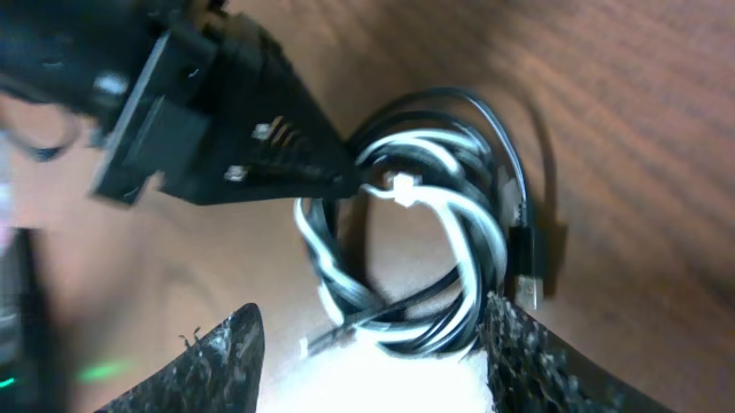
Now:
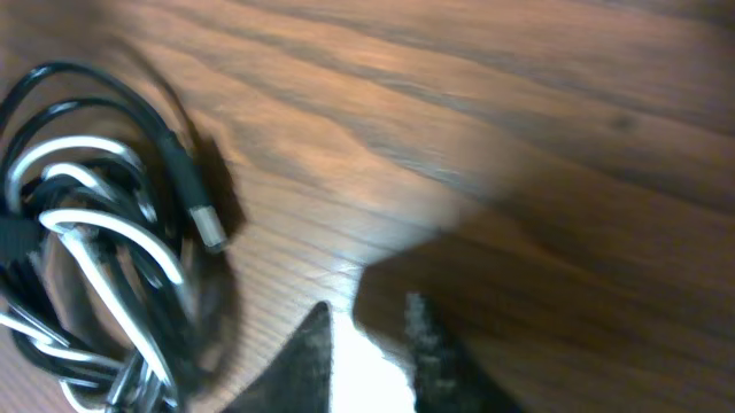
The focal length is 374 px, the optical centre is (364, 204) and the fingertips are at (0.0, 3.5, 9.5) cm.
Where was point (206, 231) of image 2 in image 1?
[529, 295]
